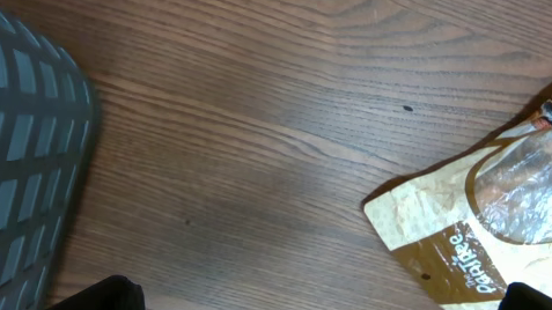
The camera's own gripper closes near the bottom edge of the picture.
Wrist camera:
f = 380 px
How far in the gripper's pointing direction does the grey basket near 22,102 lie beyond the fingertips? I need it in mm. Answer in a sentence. Measured along the approach axis, the fingertips are short of the grey basket near 22,102 by 106 mm.
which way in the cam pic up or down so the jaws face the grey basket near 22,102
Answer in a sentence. As shown by the wrist cam, the gripper reaches the grey basket near 22,102 in aim by moving up.
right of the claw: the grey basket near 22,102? No.
